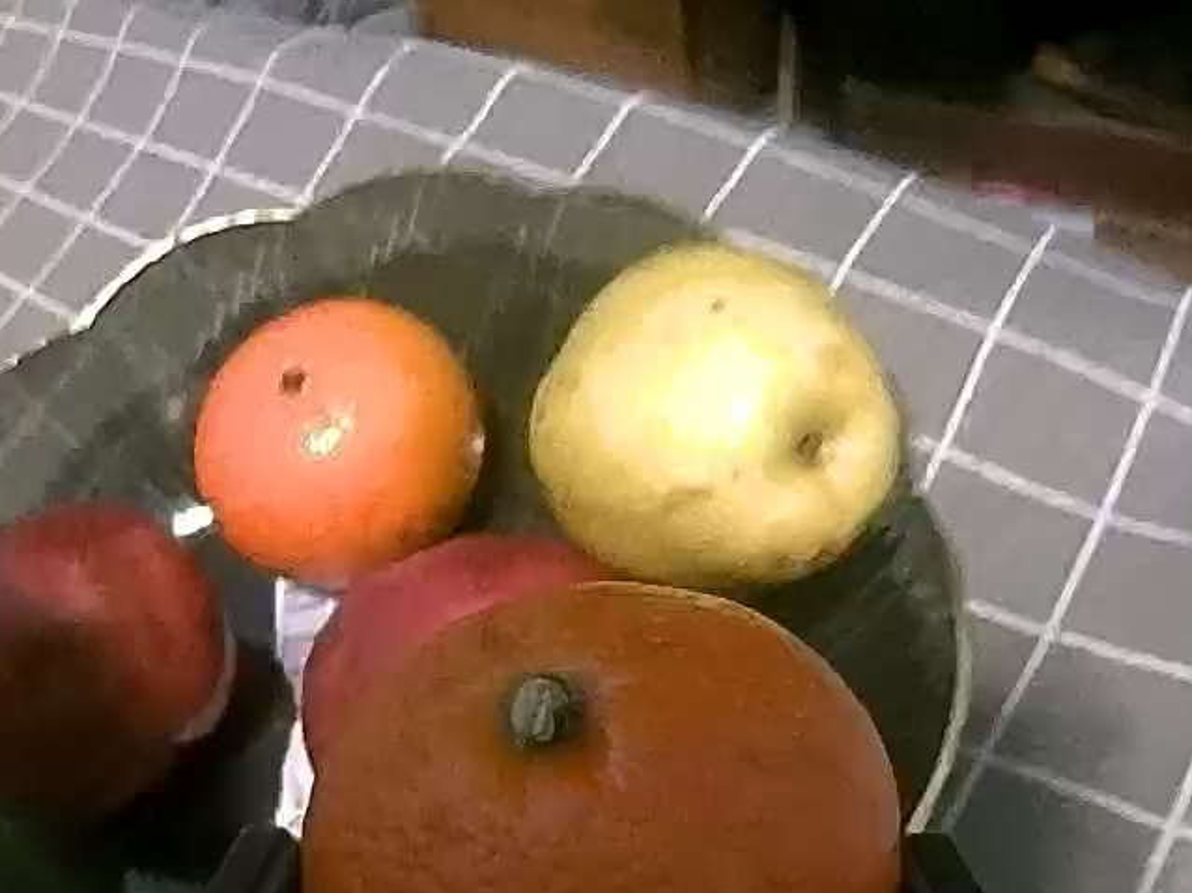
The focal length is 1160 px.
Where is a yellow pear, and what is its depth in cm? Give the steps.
Position in the image: (710, 425)
Endpoints: (565, 343), (879, 513)
Apparent span = √((879 − 565)² + (513 − 343)²) = 357 px
Physical span ≈ 6.0 cm
Distance = focal length × physical span ÷ apparent span = 1160 × 6.0 ÷ 357 = 19.5 cm
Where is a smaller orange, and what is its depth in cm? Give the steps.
Position in the image: (337, 432)
Endpoints: (208, 503), (465, 374)
Apparent span = √((465 − 208)² + (503 − 374)²) = 288 px
Physical span ≈ 6.3 cm
Distance = focal length × physical span ÷ apparent span = 1160 × 6.3 ÷ 288 = 25.4 cm
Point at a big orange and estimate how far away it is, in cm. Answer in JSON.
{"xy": [606, 837], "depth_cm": 9.3}
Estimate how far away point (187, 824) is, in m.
0.244
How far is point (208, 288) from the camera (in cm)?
27.4
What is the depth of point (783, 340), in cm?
17.9
